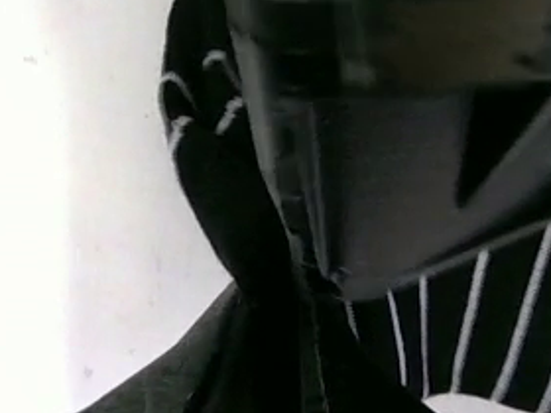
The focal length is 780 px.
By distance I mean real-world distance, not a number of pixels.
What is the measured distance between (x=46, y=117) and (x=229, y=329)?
74mm

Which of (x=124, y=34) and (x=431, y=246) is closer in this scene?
(x=431, y=246)

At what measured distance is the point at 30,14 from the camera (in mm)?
158

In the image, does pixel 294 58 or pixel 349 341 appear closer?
pixel 294 58

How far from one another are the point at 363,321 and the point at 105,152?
0.216ft

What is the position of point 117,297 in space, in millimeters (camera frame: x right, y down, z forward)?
(-36, 21, 180)

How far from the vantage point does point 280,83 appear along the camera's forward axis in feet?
0.184

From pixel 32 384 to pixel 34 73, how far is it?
0.078m

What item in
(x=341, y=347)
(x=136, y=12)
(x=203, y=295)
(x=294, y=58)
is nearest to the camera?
(x=294, y=58)

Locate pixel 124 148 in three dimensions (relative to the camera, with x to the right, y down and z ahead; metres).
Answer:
(-0.032, -0.012, 0.166)

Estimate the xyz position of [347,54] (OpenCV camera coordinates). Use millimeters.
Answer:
(5, -10, 53)

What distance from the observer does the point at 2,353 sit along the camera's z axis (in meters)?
0.191

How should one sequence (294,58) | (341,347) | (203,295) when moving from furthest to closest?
(203,295)
(341,347)
(294,58)

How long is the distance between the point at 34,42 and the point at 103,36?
15 mm

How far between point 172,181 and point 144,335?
0.040m

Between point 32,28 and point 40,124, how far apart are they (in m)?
0.020

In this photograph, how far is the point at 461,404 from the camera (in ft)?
0.569

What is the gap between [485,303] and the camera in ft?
0.533

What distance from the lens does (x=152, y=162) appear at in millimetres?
166

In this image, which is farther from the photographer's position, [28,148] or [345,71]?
[28,148]

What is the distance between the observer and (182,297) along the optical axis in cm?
17.8

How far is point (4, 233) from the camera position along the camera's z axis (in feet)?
0.584

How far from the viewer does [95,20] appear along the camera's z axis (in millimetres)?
157
